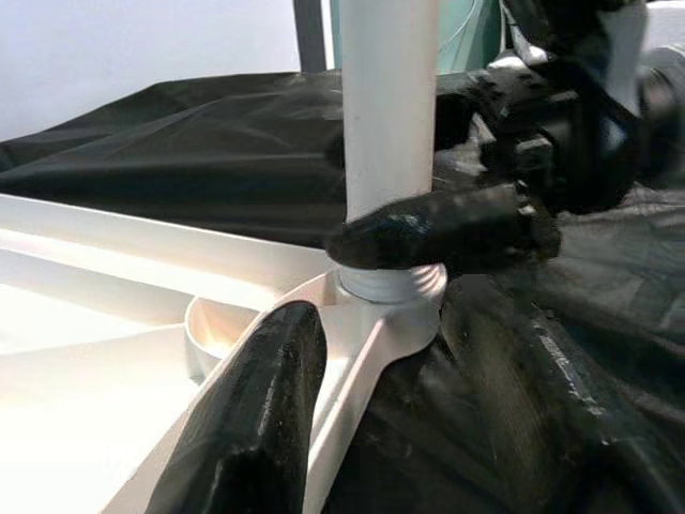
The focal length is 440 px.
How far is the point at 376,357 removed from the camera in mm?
177

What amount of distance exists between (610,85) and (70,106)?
0.582m

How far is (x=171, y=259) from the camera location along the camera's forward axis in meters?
0.263

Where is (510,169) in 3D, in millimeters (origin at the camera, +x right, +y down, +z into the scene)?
(62, -32, 165)

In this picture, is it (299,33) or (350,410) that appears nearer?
(350,410)

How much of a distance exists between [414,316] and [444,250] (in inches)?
1.89

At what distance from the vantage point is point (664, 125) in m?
0.168

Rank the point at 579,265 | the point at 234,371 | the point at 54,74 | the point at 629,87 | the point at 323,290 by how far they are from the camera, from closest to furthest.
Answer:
the point at 234,371 < the point at 629,87 < the point at 323,290 < the point at 579,265 < the point at 54,74

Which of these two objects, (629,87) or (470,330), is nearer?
(470,330)

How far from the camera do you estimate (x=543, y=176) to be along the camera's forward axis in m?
0.163

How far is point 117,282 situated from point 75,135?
335 millimetres

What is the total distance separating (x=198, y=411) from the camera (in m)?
0.066

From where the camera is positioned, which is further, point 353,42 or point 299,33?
point 299,33

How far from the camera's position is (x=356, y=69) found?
0.512 feet

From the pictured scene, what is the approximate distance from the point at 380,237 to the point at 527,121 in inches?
2.78

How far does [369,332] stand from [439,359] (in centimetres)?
3.8

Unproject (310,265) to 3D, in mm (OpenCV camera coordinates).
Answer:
(-18, 5, 224)

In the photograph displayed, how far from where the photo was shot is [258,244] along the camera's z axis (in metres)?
0.233

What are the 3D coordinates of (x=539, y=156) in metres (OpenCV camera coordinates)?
(0.070, -0.036, 0.159)

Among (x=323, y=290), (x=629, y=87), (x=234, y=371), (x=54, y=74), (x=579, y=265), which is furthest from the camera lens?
(x=54, y=74)

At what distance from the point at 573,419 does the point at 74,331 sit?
0.252 metres

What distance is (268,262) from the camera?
23.6 centimetres

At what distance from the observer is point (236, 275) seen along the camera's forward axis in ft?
0.814
